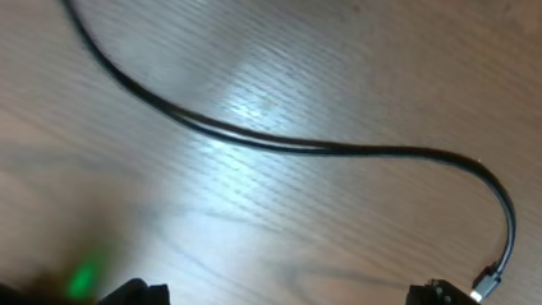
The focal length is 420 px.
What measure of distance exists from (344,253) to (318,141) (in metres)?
0.097

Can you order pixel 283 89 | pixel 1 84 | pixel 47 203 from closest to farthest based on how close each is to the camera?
pixel 283 89 < pixel 1 84 < pixel 47 203

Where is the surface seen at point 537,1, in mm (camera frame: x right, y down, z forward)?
(116, -66, 175)

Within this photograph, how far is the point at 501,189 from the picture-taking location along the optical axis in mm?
237

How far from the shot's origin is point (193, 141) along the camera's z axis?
0.803ft

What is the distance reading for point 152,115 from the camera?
0.780 ft

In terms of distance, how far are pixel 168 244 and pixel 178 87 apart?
0.132 meters

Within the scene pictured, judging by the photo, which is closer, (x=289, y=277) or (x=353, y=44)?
(x=353, y=44)

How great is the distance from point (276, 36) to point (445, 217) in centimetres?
15.4

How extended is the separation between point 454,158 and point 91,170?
0.222 m

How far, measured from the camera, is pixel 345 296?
12.49 inches

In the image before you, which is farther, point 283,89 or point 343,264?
point 343,264

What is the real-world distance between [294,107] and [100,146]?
123 millimetres

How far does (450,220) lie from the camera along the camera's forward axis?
0.257m

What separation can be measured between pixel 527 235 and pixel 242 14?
221 mm

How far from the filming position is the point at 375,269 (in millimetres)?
294

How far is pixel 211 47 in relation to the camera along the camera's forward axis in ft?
0.684

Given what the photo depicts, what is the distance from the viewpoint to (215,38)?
205 mm

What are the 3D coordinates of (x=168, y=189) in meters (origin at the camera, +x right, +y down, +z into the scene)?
(-0.066, 0.024, 0.271)

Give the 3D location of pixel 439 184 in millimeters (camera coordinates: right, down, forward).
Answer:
(100, 19, 241)

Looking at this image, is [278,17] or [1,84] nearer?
[278,17]

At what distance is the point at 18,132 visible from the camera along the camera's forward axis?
0.847ft

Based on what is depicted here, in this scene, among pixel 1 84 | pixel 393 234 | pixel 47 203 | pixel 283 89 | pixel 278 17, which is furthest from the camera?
pixel 47 203
